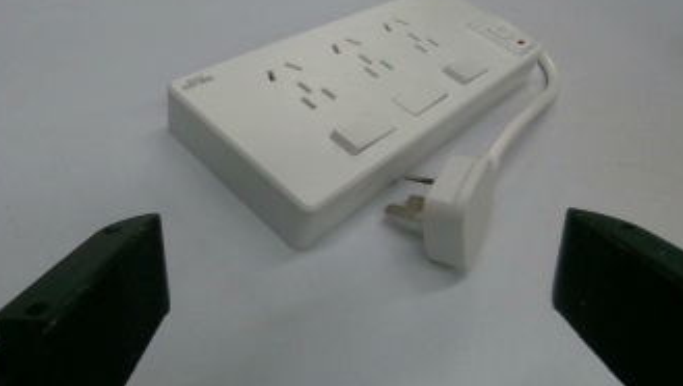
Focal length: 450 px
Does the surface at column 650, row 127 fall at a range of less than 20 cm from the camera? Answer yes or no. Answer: No.
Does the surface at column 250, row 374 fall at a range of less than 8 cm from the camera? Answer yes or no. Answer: No.
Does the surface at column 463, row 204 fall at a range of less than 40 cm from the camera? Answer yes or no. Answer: Yes.
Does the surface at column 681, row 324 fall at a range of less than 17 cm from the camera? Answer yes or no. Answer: Yes.
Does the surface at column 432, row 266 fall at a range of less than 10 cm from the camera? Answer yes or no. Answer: No.
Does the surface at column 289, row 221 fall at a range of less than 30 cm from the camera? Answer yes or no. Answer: Yes.
